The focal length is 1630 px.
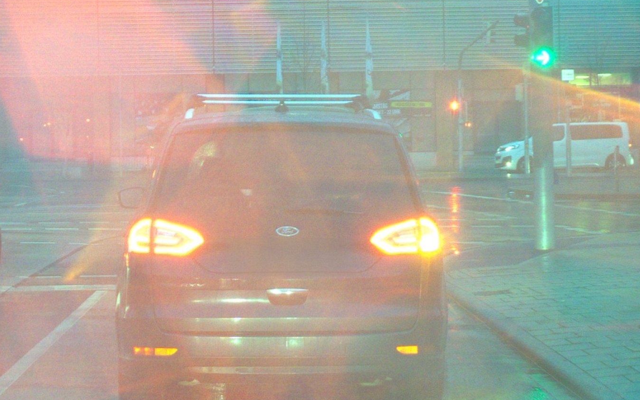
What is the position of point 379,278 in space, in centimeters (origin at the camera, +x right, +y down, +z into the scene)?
(30, 39, 829)

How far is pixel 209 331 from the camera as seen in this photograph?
27.1ft

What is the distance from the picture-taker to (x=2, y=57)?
7603 cm

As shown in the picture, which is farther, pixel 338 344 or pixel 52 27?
pixel 52 27

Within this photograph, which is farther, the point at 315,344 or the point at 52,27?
the point at 52,27

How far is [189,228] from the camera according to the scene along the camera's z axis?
27.2ft

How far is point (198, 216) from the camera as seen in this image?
27.1 ft

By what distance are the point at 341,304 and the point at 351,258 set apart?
26 centimetres

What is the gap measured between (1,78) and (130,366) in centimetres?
6966

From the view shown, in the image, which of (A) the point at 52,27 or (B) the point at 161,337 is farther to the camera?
(A) the point at 52,27

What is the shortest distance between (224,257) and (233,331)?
378mm

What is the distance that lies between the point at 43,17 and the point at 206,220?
69.2m

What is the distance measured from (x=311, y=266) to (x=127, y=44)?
6852 centimetres

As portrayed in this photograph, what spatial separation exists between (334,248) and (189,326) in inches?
32.7

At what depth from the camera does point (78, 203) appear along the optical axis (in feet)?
26.5

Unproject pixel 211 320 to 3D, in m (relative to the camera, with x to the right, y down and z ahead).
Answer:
(-0.55, 0.60, 8.24)

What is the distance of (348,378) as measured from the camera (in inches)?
326

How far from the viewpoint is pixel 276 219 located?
8.27 m

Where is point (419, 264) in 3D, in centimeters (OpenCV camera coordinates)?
(51, 33, 835)

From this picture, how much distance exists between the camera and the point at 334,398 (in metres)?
8.26

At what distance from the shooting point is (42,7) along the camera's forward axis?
7577 centimetres
